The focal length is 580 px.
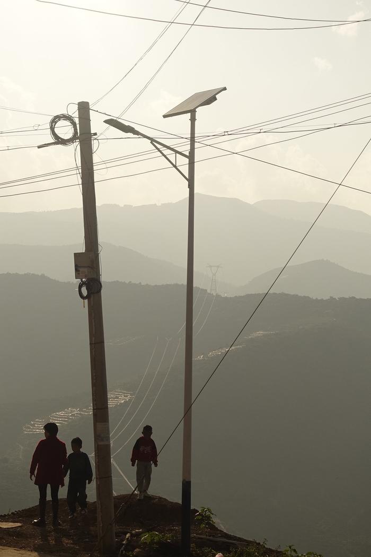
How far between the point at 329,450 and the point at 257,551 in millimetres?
61955

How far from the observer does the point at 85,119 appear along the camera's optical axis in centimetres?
1043

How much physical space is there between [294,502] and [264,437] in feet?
37.6

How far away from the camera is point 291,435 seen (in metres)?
70.2

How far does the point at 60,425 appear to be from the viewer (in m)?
67.2

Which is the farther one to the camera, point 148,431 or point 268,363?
point 268,363

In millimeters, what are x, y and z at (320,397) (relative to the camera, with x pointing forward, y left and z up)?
(76250, -17888, -15717)

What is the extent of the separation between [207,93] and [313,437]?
63.9 meters

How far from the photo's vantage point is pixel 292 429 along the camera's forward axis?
2805 inches

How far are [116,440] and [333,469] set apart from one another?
81.3 feet

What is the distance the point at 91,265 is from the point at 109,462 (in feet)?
11.5

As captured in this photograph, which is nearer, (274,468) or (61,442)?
(61,442)

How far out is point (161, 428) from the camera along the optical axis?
6844cm

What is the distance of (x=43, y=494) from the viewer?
10859 millimetres

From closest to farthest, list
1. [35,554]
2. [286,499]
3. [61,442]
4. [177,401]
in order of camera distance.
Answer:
[35,554], [61,442], [286,499], [177,401]

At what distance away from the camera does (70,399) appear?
261ft

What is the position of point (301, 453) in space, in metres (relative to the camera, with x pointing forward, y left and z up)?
(67.69, -13.64, -20.48)

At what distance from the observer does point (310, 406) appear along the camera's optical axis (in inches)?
2938

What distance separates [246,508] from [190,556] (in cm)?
4991

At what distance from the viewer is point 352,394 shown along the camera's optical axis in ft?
253

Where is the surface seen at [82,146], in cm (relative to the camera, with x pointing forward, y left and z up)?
(1043, 185, 239)

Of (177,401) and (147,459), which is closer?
(147,459)

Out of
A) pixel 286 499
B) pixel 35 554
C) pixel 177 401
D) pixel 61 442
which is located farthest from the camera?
pixel 177 401
